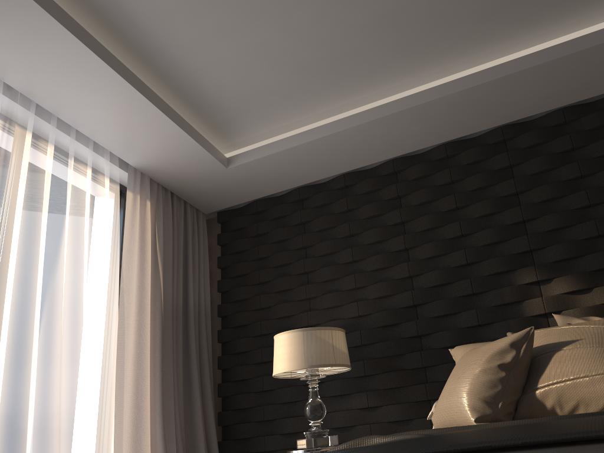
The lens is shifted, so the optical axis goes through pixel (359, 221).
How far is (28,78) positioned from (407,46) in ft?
6.61

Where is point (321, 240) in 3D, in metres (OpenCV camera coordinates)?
(-0.29, 0.14, 3.91)

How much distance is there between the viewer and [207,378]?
12.5 ft

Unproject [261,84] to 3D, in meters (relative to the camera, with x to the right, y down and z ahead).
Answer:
(-0.59, -0.84, 3.17)

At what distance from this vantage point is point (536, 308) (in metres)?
3.11

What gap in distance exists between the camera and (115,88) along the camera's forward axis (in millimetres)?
2788

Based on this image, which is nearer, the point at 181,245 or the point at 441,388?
the point at 441,388

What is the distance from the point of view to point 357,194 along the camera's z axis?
389cm

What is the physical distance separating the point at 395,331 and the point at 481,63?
1.80 m

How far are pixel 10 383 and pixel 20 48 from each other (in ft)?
5.17

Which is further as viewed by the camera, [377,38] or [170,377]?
[170,377]

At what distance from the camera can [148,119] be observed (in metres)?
3.08

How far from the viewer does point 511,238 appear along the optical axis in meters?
3.31

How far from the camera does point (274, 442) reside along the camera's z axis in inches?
140

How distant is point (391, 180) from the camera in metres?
3.82

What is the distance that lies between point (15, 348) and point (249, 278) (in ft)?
5.80

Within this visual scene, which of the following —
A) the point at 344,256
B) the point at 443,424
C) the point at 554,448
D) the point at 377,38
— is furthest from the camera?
the point at 344,256

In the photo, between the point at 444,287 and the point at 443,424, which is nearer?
the point at 443,424

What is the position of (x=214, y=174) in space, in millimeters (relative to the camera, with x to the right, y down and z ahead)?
(-1057, -339, 3792)

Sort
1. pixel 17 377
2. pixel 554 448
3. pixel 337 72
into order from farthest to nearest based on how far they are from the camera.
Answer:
1. pixel 337 72
2. pixel 17 377
3. pixel 554 448

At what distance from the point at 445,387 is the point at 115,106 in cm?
232

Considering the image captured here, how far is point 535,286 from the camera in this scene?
10.4 feet

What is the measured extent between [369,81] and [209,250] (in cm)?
210
